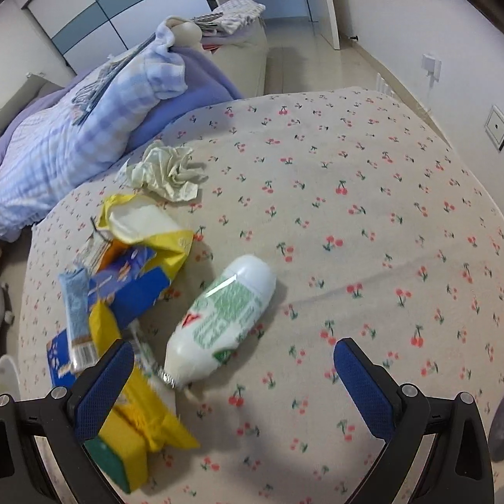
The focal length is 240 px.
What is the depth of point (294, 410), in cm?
15.3
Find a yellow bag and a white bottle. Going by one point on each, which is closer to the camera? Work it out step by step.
Yellow bag: at (133, 217), depth ≈ 19.9 cm
White bottle: at (219, 319), depth ≈ 16.8 cm
Compare the depths: 16.8 < 19.9
Closer: white bottle
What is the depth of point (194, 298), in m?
0.209
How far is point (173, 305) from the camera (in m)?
0.212
